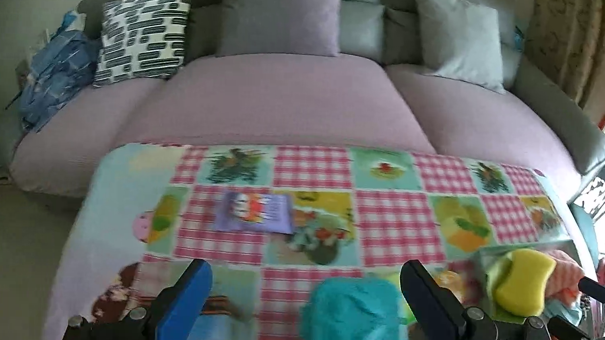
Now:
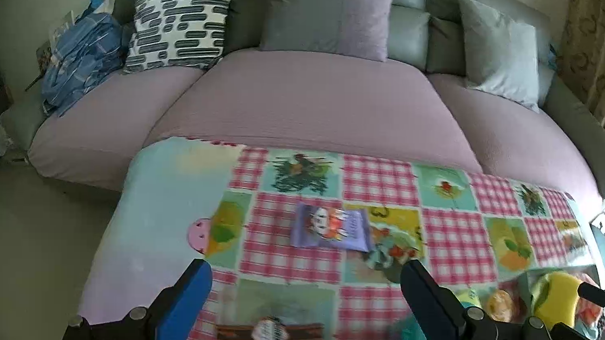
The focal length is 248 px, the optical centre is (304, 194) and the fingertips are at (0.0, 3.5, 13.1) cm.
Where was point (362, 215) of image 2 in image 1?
[287, 199]
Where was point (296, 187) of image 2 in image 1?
[228, 178]
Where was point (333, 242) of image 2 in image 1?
[255, 225]
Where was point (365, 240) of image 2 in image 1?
[287, 222]
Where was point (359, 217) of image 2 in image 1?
[282, 201]
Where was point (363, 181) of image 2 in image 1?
[295, 168]
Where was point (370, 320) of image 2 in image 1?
[292, 302]
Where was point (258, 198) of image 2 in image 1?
[194, 190]
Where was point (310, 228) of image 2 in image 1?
[230, 212]
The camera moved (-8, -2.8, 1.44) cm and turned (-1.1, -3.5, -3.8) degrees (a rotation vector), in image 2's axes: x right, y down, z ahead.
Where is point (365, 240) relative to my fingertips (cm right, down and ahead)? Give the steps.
Match in image 1: (287, 222)
Lens distortion: small
Without the rotation = (287, 222) rotated by (1.1, 3.5, 3.8) degrees = (301, 216)
Disparity in x = 301 − 365 = -64 px
Pixels from centre = 301 − 304 = -3 px
Depth = (focal length × move right − pixels from centre × move ahead) / disparity = (248 × (-8) − (-3) × 1.44) / (-64) = (-1984 − (-4.32)) / (-64) = -1979.68 / (-64) = 30.9 cm
Right of the camera ≈ 7.8 cm
Down from the camera ≈ 5.9 cm
Offset = (right, down, depth) − fingertips = (7.8, 5.9, 30.9) − (0.0, 3.5, 13.1) = (7.8, 2.4, 17.8) cm
Is that point where the fingertips would close? no
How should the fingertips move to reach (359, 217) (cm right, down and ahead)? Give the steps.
Match in image 1: (282, 201)
Lens distortion: small
Without the rotation = (282, 201) rotated by (1.1, 3.5, 3.8) degrees = (297, 195)
Disparity in x = 297 − 359 = -62 px
Pixels from centre = 297 − 304 = -7 px
Depth = (focal length × move right − pixels from centre × move ahead) / disparity = (248 × (-8) − (-7) × 1.44) / (-62) = (-1984 − (-10.08)) / (-62) = -1973.92 / (-62) = 31.8 cm
Right of the camera ≈ 7.2 cm
Down from the camera ≈ 3.1 cm
Offset = (right, down, depth) − fingertips = (7.2, 3.1, 31.8) − (0.0, 3.5, 13.1) = (7.2, -0.4, 18.7) cm
Is that point where the fingertips would close? no
